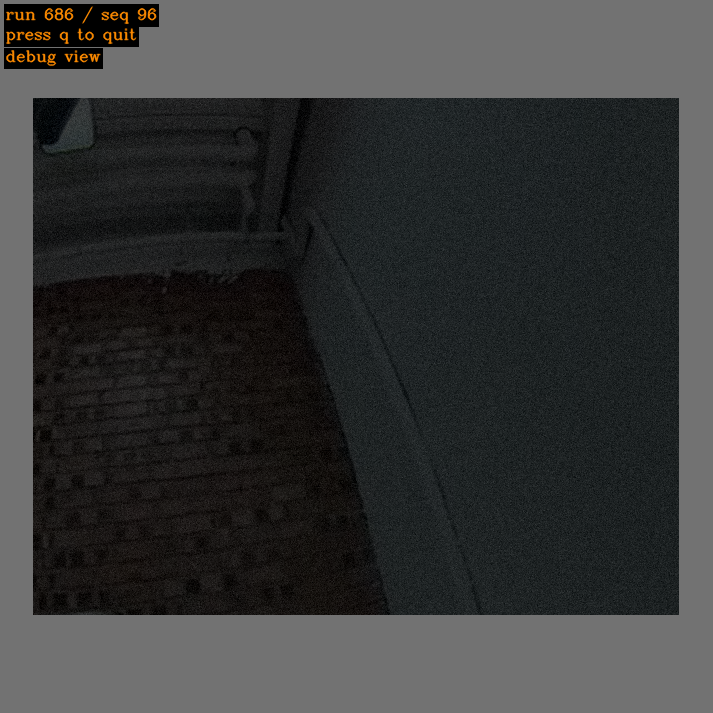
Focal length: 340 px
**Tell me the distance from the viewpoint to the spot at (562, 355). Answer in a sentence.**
It's roughly 48.5 cm from the lens.

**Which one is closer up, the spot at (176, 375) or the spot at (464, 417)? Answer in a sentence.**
The spot at (464, 417) is the nearer one.

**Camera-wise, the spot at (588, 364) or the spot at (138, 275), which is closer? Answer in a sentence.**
The nearer one is the spot at (588, 364).

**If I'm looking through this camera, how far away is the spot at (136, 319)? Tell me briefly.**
Estimated at 120.0 cm.

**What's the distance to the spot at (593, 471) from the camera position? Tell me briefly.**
41.8 cm from the camera.

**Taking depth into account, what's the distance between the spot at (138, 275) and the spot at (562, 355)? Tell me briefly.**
Just about 158.3 cm.

